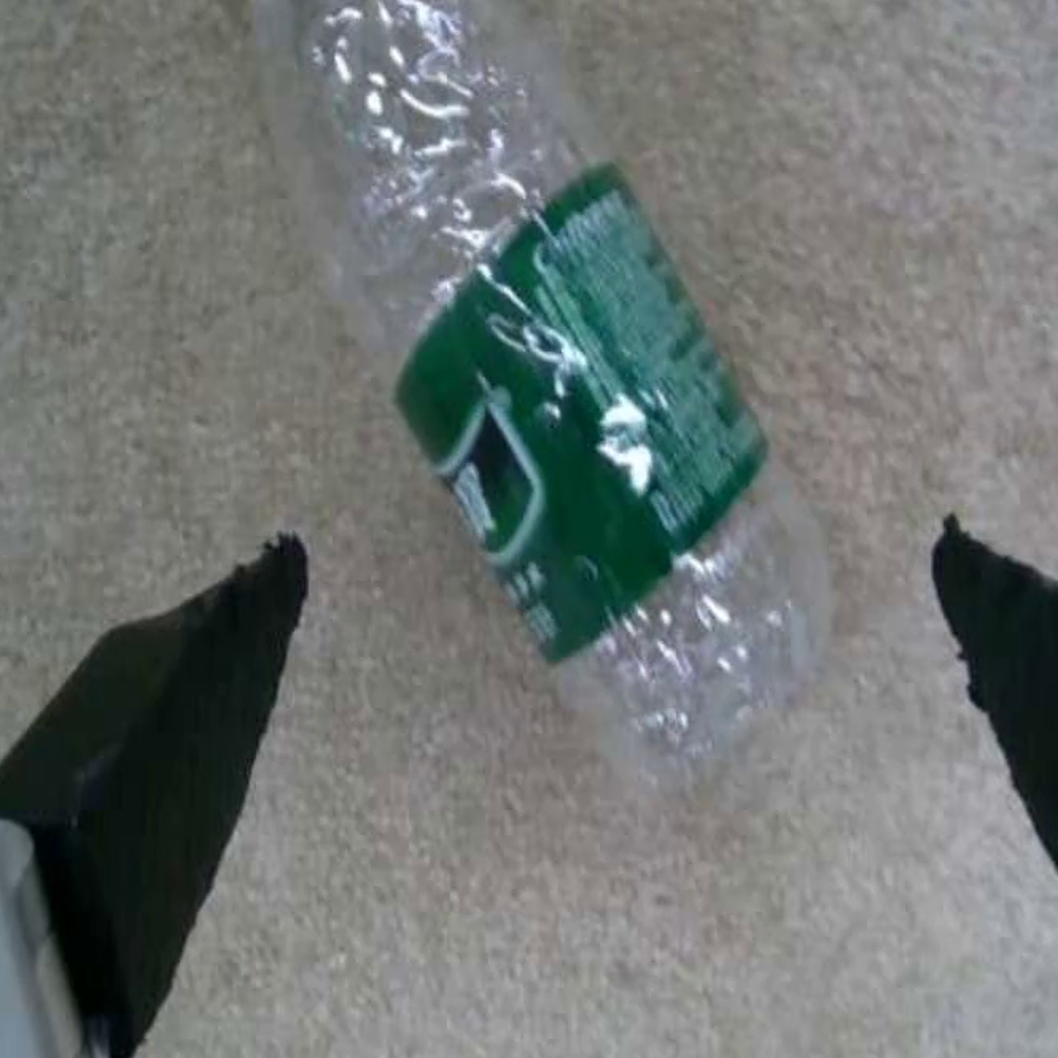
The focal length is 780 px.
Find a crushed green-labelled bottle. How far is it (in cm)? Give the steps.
Pixel: (562, 458)
Endpoints: (407, 422), (678, 274)
Span in the image = sqrt((678 - 407)**2 + (422 - 274)**2) = 309 px
Real span ~ 5.9 cm
Distance = focal length * real span / span in the image = 780 * 5.9 / 309 = 14.9 cm
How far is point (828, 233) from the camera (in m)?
0.207
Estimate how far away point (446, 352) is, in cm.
14.8
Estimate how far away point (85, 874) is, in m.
0.070
